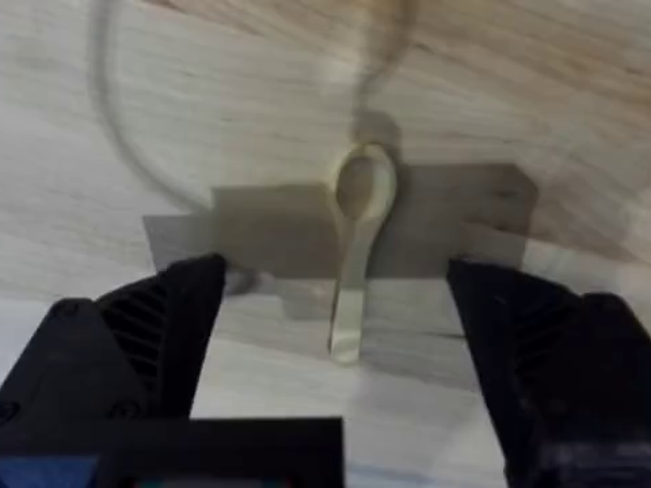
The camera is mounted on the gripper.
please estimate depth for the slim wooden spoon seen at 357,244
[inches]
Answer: 7.6 in.
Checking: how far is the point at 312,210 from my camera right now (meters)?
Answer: 0.191 m.
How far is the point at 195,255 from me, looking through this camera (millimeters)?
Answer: 204 mm.
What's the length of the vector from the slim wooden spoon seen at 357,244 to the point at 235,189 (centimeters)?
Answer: 5.1 cm.
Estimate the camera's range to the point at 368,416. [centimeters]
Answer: 26.2 cm.
